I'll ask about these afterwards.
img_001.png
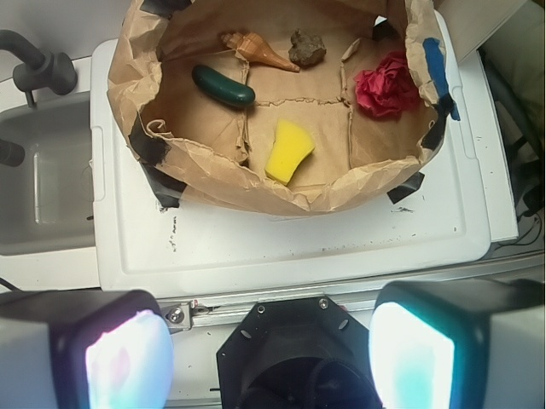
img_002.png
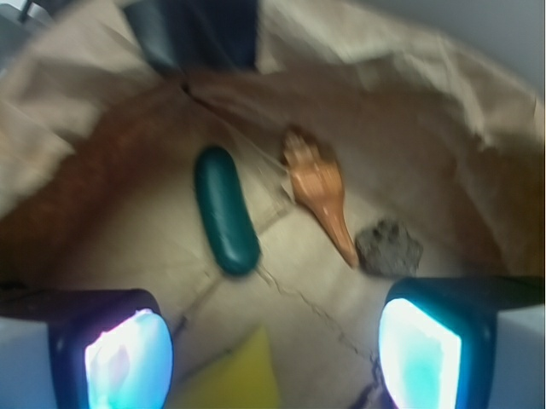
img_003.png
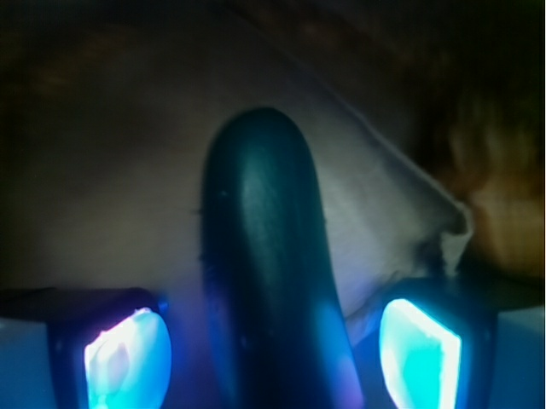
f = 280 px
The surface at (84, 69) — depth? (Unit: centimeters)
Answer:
Approximately 7.2 centimetres
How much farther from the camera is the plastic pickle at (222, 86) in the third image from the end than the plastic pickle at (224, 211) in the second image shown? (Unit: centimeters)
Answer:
12.7 centimetres
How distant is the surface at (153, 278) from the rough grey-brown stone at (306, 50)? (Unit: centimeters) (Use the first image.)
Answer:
Approximately 27.8 centimetres
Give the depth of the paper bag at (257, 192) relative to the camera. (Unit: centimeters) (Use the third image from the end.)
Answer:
Approximately 16.7 centimetres
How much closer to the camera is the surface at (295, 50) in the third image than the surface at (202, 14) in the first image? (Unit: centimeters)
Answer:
19.2 centimetres
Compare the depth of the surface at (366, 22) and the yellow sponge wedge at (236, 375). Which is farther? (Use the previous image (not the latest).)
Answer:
The yellow sponge wedge at (236, 375)
